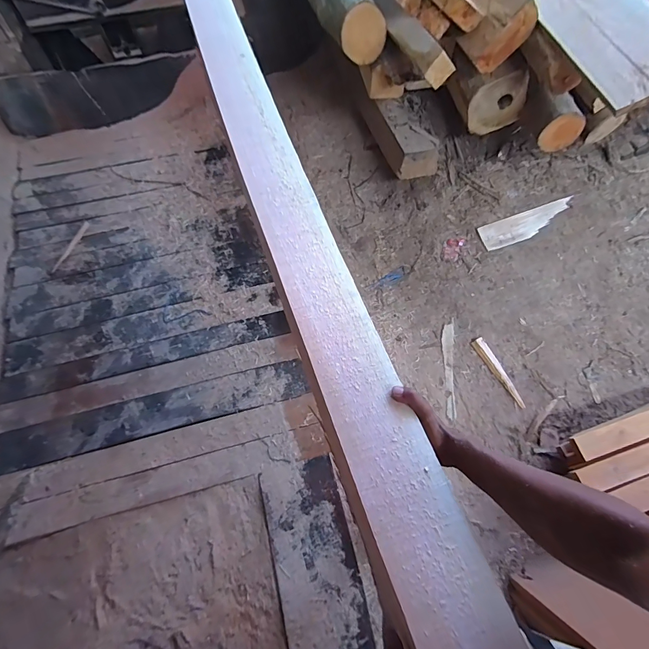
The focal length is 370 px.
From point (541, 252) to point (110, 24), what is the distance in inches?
101.74

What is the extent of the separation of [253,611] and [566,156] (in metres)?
2.354

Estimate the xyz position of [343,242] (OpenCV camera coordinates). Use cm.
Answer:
(10.1, -41.8, 194.3)

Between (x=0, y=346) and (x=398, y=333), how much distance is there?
174.4 centimetres

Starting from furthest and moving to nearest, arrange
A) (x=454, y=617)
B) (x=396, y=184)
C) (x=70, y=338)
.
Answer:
(x=396, y=184) > (x=70, y=338) > (x=454, y=617)

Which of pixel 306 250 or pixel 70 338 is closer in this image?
pixel 306 250

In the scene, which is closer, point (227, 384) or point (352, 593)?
point (352, 593)

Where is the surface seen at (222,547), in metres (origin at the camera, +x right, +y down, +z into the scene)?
(-0.349, 0.777, 1.280)

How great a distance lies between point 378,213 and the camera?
6.562 ft

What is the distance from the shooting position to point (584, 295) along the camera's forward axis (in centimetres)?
157.8

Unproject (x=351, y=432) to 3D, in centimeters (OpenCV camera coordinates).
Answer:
(4.0, 15.8, 53.7)

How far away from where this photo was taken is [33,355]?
64.77 inches

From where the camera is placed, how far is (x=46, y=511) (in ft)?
4.410

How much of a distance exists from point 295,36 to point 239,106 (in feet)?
5.664

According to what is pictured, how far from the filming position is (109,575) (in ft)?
4.130

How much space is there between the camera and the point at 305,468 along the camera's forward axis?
137.0cm

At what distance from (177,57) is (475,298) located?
2.163 meters

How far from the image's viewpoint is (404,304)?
172.7 centimetres

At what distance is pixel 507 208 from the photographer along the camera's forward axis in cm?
183.6

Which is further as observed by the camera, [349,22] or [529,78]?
[529,78]

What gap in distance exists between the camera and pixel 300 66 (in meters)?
2.304

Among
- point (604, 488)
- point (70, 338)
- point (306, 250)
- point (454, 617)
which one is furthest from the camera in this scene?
point (70, 338)

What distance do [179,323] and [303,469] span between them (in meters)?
0.845
